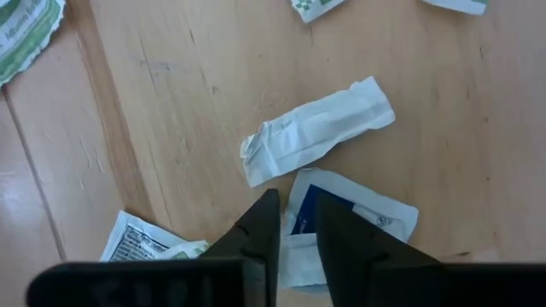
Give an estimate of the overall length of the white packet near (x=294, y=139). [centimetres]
close to 5.8 cm
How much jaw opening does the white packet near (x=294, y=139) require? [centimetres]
I'd say 2.0 cm.
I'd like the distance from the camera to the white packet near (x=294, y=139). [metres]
Its depth is about 0.104 m.
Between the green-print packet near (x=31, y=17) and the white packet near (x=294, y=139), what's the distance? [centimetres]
Somewhere around 10.8 cm.
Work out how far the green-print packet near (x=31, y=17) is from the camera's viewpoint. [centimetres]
Maybe 10.2 cm.
